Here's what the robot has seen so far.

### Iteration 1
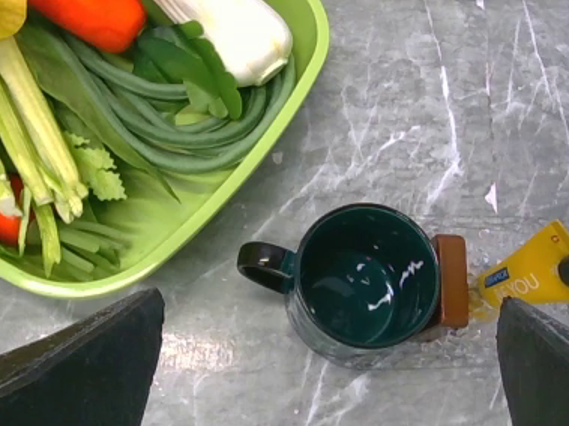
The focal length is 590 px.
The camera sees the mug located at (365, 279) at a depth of 421 mm.

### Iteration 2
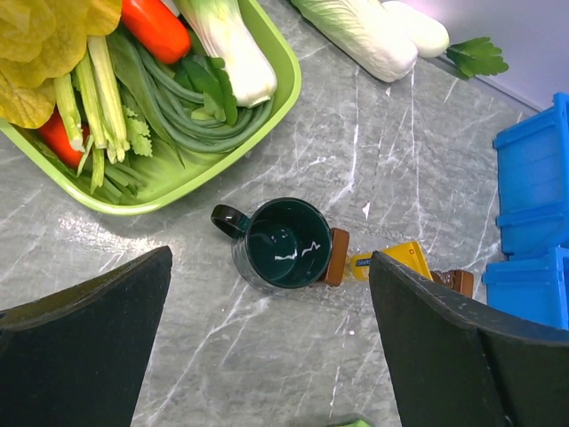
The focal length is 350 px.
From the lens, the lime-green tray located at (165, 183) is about 389 mm away.
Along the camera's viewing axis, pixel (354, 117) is 500 mm out.
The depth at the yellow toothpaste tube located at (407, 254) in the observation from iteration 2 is 301 mm.
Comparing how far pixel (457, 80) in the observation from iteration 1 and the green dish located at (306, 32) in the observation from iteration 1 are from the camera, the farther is pixel (457, 80) in the observation from iteration 1.
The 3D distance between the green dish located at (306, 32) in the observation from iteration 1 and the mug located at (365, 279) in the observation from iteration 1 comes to 182 mm.
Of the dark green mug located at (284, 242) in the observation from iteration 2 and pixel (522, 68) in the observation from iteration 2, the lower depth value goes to the dark green mug located at (284, 242) in the observation from iteration 2.
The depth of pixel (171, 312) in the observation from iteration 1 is 414 mm.
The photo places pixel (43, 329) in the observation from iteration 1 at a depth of 403 mm.
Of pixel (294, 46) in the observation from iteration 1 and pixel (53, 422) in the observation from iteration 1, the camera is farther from pixel (294, 46) in the observation from iteration 1.
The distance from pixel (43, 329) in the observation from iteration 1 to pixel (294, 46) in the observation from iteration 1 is 263 mm.
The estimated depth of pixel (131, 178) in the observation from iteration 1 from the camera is 435 mm.
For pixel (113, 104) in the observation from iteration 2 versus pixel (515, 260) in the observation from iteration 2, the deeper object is pixel (515, 260) in the observation from iteration 2.
